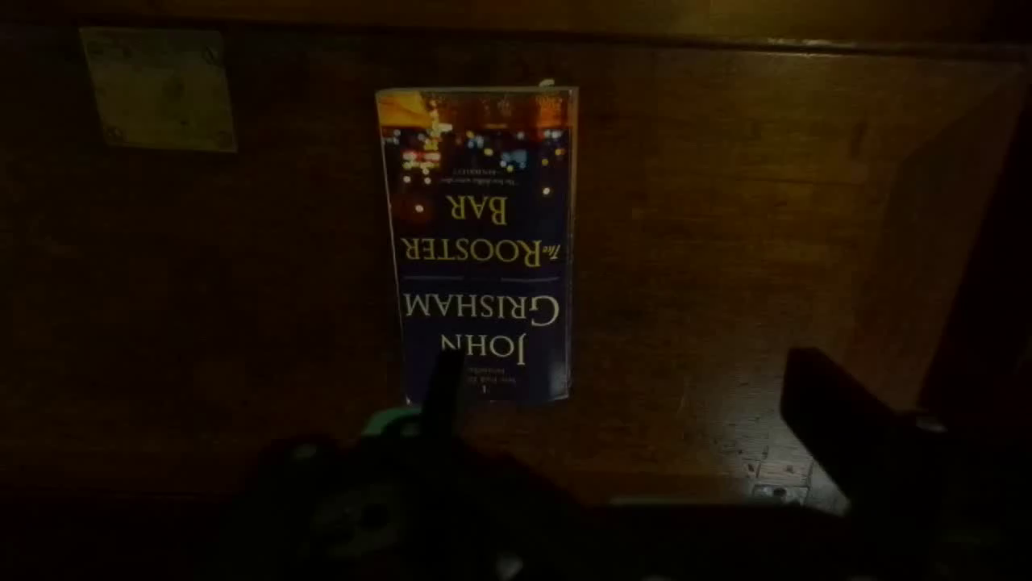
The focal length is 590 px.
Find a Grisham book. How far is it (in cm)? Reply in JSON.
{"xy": [478, 142], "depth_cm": 32.7}
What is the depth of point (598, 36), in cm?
32.5
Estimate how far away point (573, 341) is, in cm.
40.3
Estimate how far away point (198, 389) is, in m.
0.428
